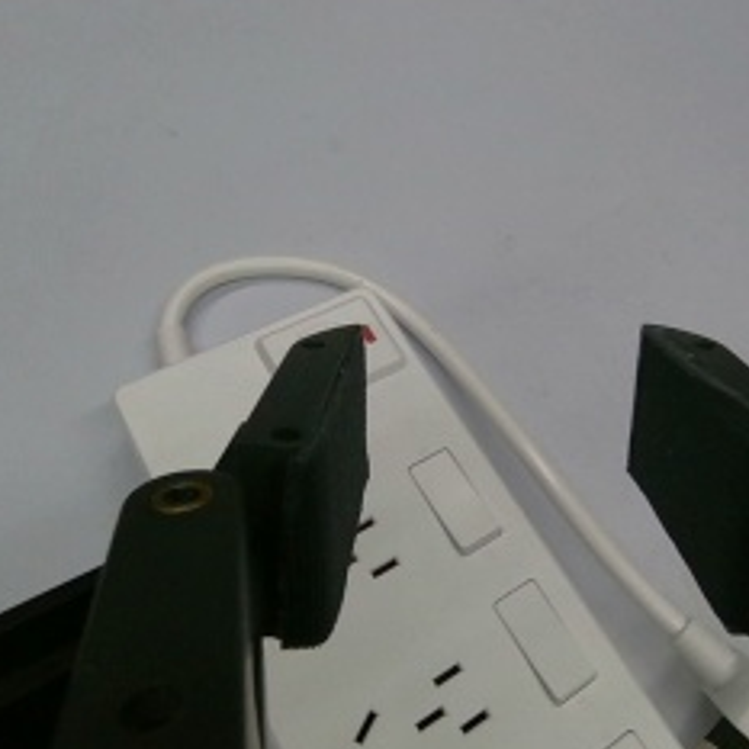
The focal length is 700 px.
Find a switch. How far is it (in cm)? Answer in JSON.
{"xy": [544, 641], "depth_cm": 18.1}
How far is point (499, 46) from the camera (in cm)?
33.1
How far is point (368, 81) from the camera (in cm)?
30.6
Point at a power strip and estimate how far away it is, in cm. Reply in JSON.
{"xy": [470, 670], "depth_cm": 17.6}
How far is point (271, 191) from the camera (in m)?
0.270
